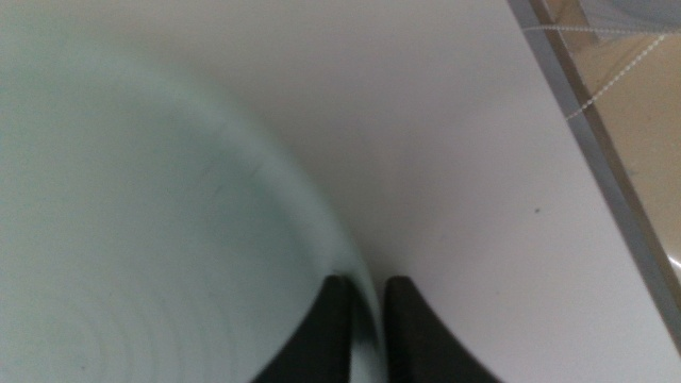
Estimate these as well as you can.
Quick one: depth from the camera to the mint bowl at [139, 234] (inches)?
5.0

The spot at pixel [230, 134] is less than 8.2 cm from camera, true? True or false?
false

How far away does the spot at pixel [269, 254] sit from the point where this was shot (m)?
0.127

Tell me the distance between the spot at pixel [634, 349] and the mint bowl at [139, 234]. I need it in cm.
13.6

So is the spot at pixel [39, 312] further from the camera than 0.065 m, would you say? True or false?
true

